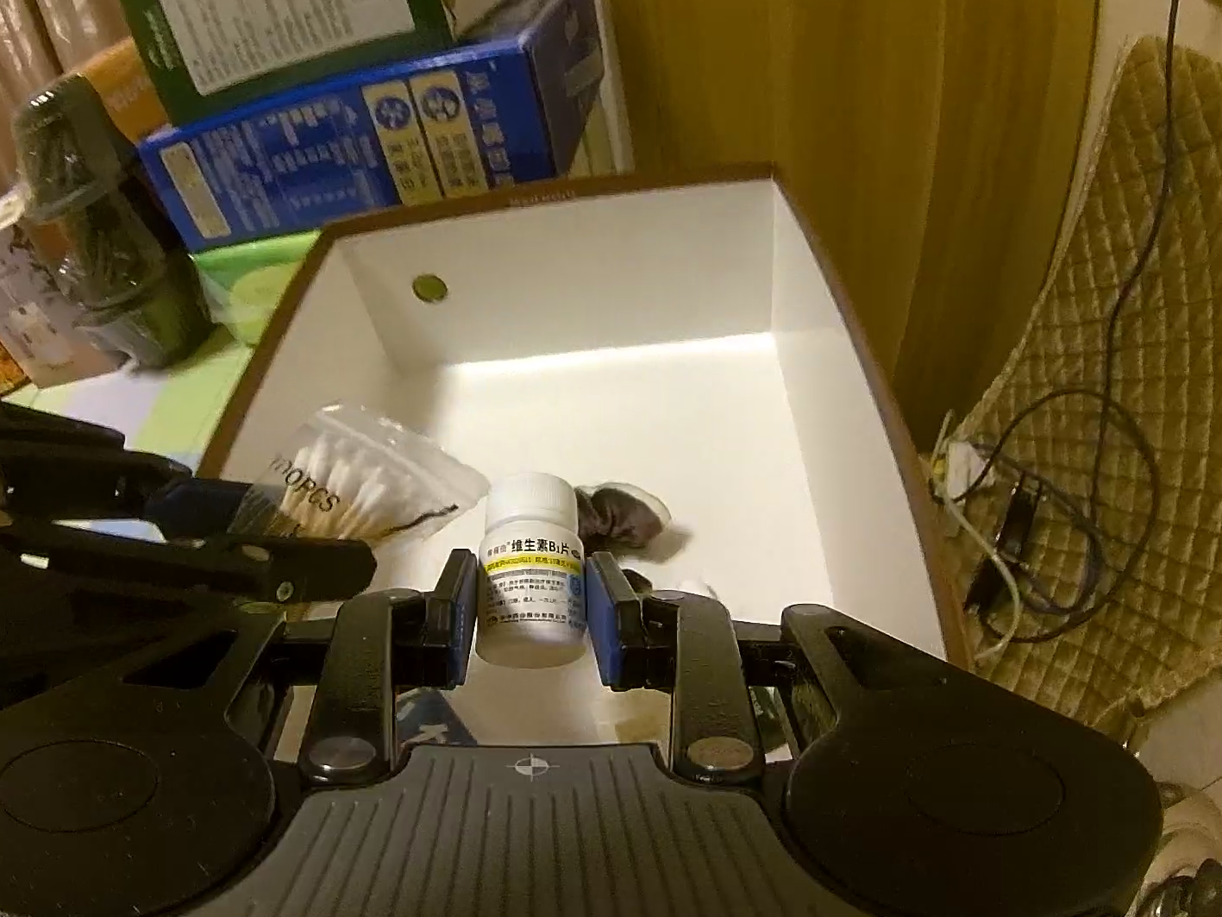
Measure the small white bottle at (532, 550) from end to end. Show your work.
Actual size: about 3.9 cm
Endpoints: (529, 668), (535, 473)
Size in pixels = sqrt((535 - 529)^2 + (668 - 473)^2) = 195 px
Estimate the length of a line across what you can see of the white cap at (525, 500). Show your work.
Actual size: about 1.8 cm
Endpoints: (486, 499), (576, 502)
Size in pixels = sqrt((576 - 486)^2 + (502 - 499)^2) = 90 px
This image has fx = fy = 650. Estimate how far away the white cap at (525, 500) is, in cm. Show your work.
Distance = focal length * actual size / size in pixels = 650 * 1.8 / 90 = 13.0 cm
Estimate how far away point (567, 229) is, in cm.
32.4
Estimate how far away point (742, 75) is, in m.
0.42
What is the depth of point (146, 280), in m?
0.43
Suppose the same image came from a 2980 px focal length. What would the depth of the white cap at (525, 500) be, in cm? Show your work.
Distance = focal length * actual size / size in pixels = 2980 * 1.8 / 90 = 59.6 cm
